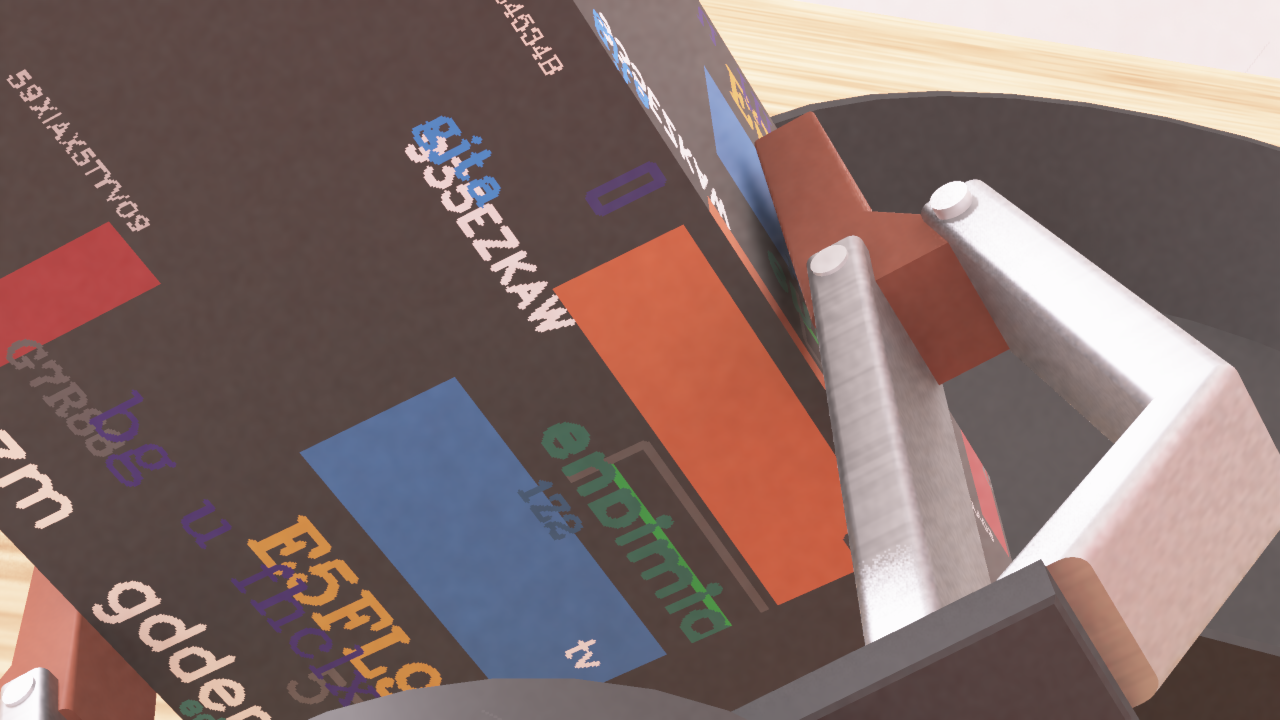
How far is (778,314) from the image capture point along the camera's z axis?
280 mm

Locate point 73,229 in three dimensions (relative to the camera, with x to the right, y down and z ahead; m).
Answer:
(-0.063, -0.015, 0.267)

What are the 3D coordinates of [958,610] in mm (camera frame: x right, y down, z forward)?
(29, 23, 216)

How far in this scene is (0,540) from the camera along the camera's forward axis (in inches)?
17.02

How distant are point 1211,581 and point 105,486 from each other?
0.439 feet

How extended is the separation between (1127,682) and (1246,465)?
0.02m

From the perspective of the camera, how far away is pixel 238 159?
10.36 inches

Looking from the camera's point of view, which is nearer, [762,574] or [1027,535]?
[762,574]

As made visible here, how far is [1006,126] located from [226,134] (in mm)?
364

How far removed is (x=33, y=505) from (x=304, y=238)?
52 mm

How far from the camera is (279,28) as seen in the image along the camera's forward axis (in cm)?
25.4

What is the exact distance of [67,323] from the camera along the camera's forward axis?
0.28 meters

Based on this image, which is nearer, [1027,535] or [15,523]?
[15,523]

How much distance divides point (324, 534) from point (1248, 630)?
24.7cm

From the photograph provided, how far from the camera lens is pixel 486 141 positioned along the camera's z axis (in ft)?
0.86

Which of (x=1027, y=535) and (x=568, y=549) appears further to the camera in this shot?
(x=1027, y=535)

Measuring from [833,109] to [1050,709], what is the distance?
363 millimetres

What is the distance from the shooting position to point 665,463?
11.47 inches

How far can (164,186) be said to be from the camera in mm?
265

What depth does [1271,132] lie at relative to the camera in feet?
2.44

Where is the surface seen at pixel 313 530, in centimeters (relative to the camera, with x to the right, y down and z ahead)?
(-4.0, 2.1, 29.5)
